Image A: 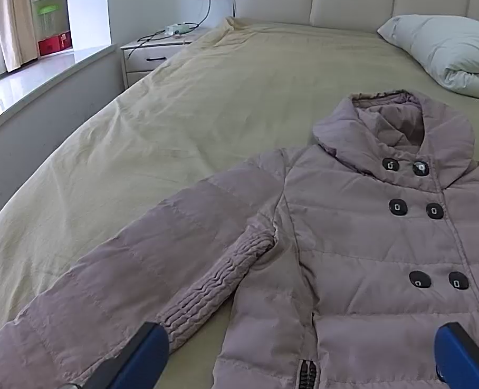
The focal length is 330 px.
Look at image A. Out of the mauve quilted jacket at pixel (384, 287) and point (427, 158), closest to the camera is the mauve quilted jacket at pixel (384, 287).
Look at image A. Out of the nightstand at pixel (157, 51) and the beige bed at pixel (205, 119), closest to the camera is the beige bed.
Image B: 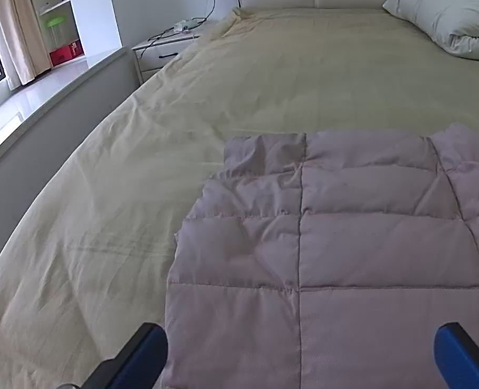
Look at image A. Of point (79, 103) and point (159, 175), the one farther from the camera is point (79, 103).
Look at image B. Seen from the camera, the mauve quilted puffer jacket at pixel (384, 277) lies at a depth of 0.188 m.
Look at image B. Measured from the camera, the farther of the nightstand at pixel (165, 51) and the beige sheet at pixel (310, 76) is the nightstand.
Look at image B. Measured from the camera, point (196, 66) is 0.863 m away.
